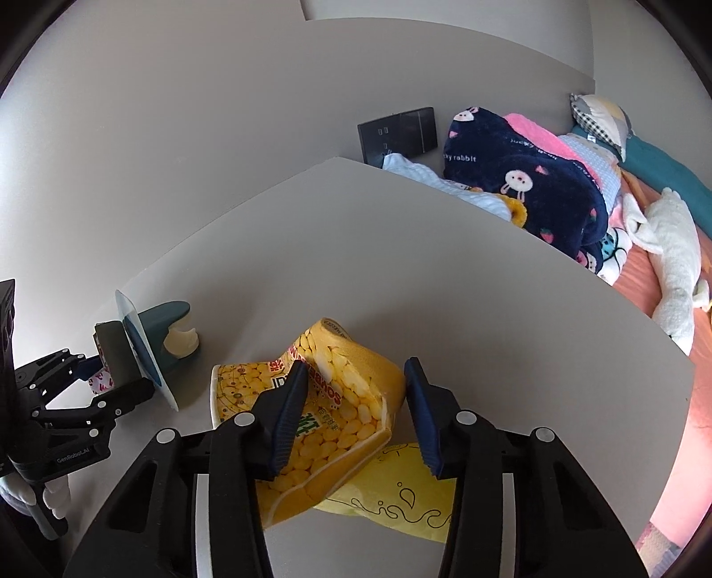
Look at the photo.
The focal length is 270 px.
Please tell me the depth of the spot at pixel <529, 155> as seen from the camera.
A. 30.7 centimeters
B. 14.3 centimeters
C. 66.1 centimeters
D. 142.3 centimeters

A

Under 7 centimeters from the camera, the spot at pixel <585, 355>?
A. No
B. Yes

A

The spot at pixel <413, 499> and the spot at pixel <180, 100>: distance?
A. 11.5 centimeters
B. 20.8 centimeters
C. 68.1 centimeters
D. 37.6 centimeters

D

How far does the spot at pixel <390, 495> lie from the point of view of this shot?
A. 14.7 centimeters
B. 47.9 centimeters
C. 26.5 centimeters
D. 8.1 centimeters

D

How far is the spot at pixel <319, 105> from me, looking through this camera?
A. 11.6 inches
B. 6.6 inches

A

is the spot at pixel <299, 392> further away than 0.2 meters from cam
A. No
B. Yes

A

